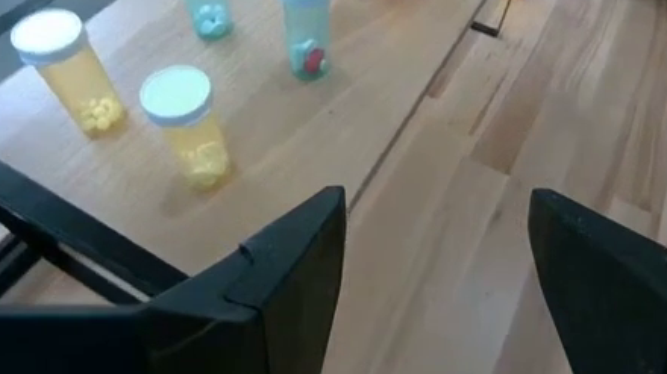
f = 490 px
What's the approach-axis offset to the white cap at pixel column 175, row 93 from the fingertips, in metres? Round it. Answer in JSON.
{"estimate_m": 0.09}

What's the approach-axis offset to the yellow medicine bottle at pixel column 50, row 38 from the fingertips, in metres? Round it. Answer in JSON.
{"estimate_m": 0.10}

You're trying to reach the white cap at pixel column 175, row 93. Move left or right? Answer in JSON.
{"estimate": "left"}

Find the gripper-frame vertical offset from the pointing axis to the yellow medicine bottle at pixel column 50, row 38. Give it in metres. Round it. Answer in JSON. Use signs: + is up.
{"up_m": 0.02}

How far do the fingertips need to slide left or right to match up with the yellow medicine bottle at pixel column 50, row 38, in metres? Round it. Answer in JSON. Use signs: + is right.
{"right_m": -0.16}

